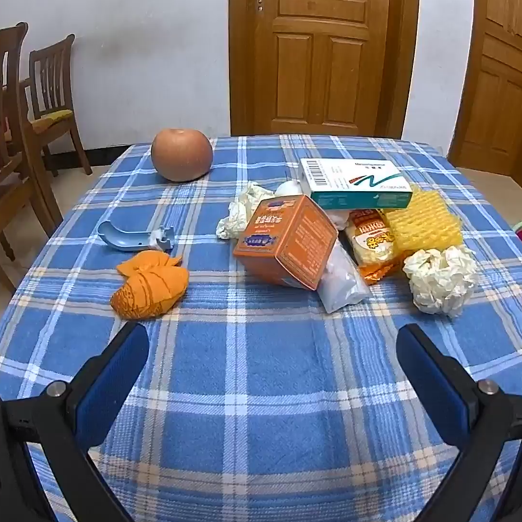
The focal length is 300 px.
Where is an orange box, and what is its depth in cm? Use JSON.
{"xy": [284, 246], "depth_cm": 17.3}
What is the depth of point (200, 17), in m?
1.145
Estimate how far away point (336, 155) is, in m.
0.410
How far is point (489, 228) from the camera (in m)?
0.283
